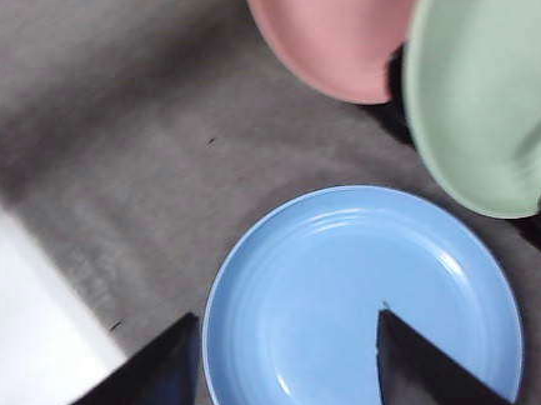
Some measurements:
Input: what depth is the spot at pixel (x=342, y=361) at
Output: 0.371 metres
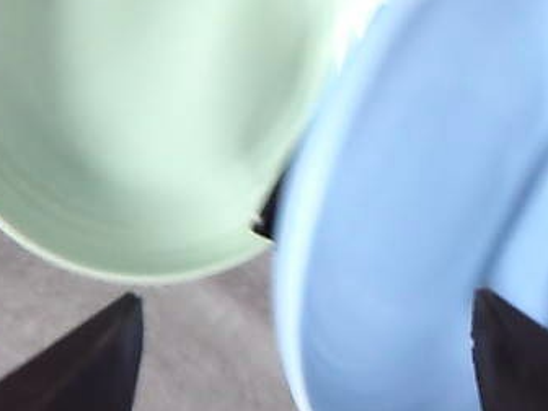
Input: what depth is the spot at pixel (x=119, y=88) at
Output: 0.298 metres
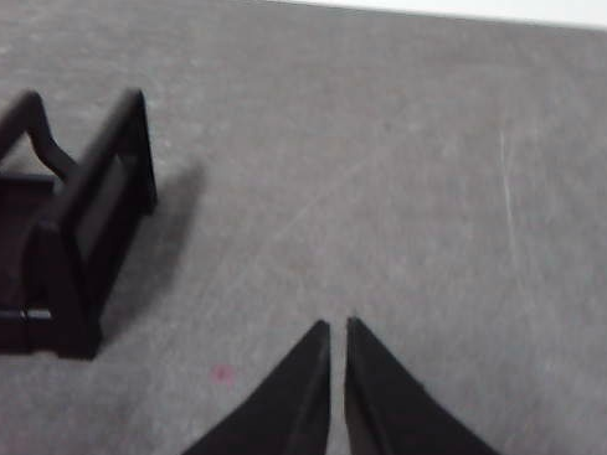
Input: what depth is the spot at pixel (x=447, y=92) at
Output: 0.502 metres
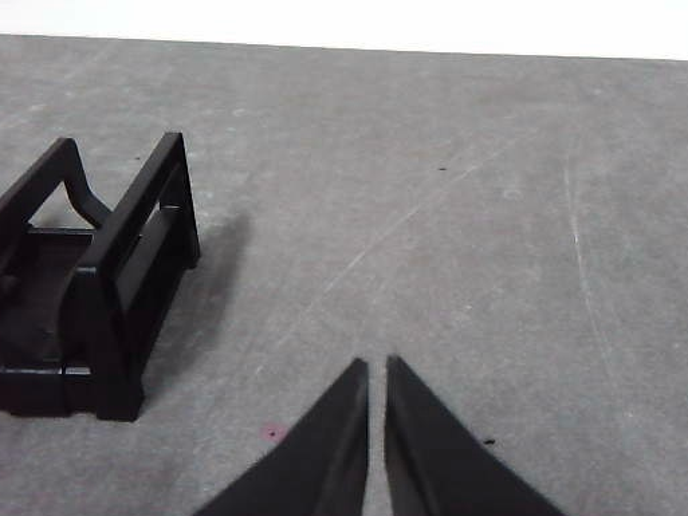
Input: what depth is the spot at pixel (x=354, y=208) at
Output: 0.402 metres
